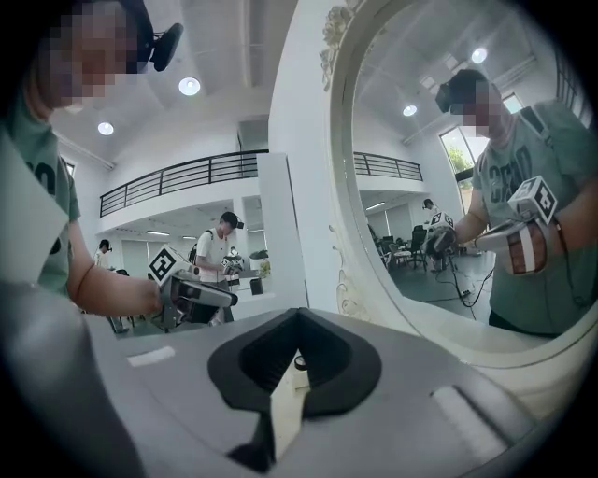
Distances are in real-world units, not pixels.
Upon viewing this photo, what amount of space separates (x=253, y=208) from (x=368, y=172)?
125.59 inches

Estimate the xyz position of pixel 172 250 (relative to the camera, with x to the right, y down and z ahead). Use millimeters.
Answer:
(-253, 25, 225)

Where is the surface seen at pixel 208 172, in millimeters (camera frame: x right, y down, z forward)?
(-2141, -1555, 2824)

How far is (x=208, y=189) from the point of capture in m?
2.747

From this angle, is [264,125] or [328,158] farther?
[264,125]

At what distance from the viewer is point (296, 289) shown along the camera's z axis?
1019 mm

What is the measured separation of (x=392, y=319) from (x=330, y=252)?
277 mm

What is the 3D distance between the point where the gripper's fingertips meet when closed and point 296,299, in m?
1.000

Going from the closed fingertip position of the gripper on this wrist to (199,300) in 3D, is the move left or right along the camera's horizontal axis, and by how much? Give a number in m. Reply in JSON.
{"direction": "left", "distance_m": 0.174}

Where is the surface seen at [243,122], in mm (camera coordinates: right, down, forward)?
(-1467, -3018, 2943)

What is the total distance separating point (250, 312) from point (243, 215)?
2334 millimetres

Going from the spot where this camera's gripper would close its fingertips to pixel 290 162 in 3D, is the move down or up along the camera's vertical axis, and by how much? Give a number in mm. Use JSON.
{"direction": "up", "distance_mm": 610}

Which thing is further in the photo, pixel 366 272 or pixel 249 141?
pixel 249 141

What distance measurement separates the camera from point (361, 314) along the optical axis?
0.283 m

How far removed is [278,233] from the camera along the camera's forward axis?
1012 mm

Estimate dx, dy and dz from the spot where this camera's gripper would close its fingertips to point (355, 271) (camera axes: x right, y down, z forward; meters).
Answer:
(0.123, 0.016, 0.172)

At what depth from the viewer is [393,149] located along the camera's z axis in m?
3.561

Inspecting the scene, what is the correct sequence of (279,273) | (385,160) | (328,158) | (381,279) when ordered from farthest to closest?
(385,160) > (279,273) > (328,158) > (381,279)

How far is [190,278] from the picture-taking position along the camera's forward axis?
235 mm

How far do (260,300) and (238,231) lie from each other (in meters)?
2.157

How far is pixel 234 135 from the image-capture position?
292.6cm

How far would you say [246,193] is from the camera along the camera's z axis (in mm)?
2854

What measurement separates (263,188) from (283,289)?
0.773 m

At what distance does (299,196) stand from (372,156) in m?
3.896

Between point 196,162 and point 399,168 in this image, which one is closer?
point 196,162

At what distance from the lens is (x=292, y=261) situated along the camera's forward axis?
102.1 centimetres

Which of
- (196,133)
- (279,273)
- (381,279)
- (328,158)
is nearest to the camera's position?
(381,279)
